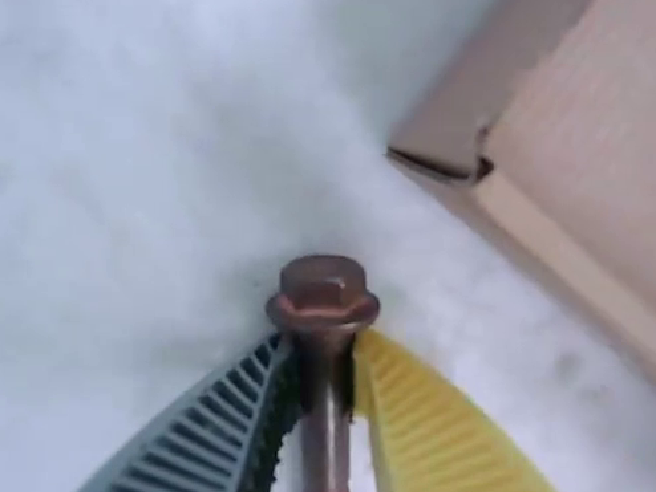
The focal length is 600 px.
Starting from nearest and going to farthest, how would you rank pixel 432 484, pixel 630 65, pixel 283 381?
pixel 432 484 < pixel 283 381 < pixel 630 65

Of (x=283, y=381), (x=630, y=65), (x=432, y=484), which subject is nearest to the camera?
(x=432, y=484)

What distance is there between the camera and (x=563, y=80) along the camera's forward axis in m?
0.128

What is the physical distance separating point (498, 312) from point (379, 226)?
35mm

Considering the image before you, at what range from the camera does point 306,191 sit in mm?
120

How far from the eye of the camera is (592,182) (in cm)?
13.3

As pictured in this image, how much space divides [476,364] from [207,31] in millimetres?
89

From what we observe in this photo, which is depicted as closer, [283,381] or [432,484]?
[432,484]

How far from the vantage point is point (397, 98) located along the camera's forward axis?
120mm

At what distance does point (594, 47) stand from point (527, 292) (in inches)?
2.18

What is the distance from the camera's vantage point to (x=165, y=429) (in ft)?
0.310

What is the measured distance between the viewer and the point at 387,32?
117 mm

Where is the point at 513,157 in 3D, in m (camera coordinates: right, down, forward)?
(0.040, -0.019, 0.128)

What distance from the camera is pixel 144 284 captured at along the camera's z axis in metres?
0.118

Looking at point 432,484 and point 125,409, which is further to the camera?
point 125,409

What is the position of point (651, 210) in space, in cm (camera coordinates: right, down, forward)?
(7.5, -0.8, 13.7)

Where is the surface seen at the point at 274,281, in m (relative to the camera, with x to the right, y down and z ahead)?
(-0.011, 0.007, 0.122)

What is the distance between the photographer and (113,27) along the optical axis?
0.362 feet

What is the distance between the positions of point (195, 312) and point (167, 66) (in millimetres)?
47

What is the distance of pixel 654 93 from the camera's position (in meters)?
0.133

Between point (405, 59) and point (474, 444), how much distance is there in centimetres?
7.4

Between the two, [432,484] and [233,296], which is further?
[233,296]

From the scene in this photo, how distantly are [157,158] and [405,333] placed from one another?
0.205 feet
